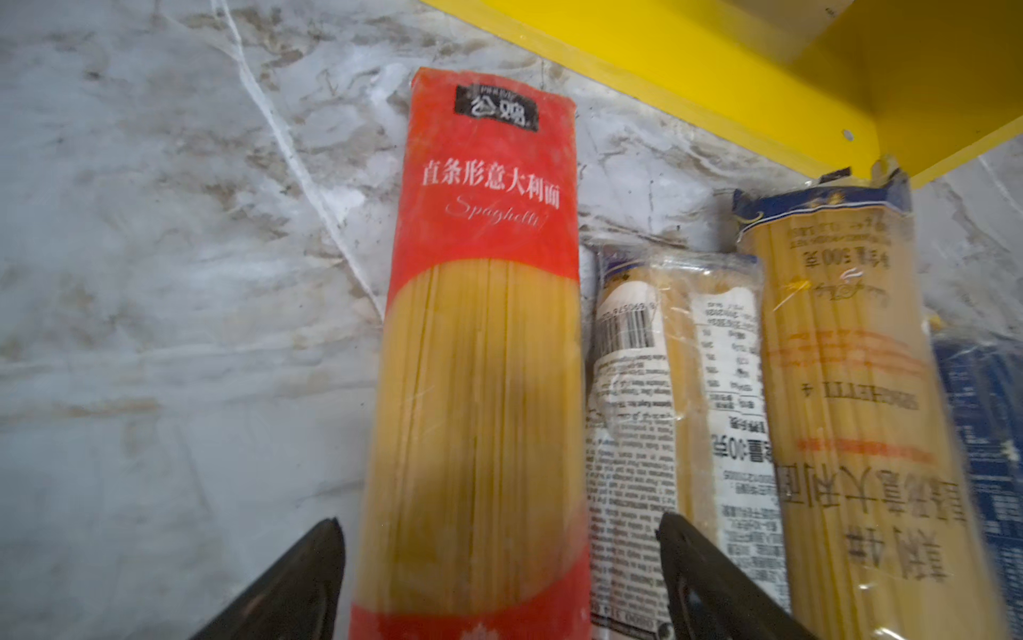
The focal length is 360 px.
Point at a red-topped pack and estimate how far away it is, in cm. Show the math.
Location: (488, 185)
Edges: (403, 186), (576, 202)
Apparent size = sqrt((576 - 403)**2 + (202 - 186)**2) = 174 px
Physical size ~ 7.9 cm
Distance = focal length * physical size / apparent size = 360 * 7.9 / 174 = 16.3 cm
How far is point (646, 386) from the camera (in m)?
0.145
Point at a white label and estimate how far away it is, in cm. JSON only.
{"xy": [751, 543], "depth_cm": 12.9}
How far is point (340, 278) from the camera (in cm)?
15.8
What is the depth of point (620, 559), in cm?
12.9
